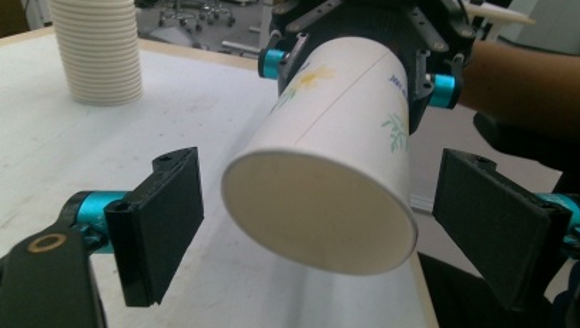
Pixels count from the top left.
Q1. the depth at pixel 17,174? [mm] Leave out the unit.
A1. 226

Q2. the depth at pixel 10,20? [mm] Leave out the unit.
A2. 1856

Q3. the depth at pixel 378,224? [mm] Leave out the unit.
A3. 92

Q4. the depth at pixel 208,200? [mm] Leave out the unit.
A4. 235

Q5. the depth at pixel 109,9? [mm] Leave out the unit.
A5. 280

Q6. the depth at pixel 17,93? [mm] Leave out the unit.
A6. 320

